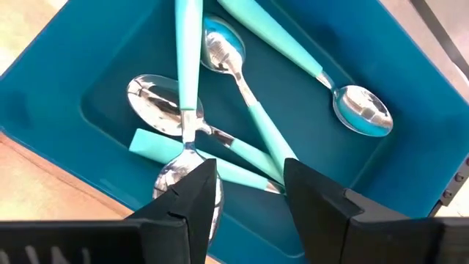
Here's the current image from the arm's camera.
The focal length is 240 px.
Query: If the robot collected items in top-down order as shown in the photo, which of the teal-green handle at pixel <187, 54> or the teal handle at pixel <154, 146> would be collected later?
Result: The teal handle.
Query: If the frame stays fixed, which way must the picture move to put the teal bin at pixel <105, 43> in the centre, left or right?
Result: Right.
